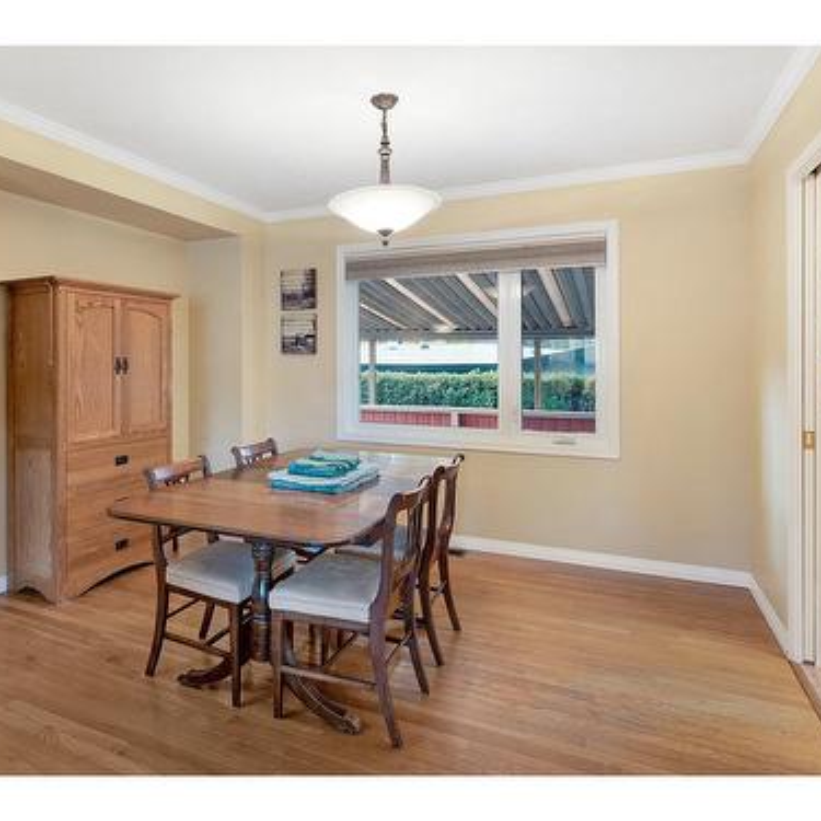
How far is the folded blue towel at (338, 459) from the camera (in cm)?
273.4
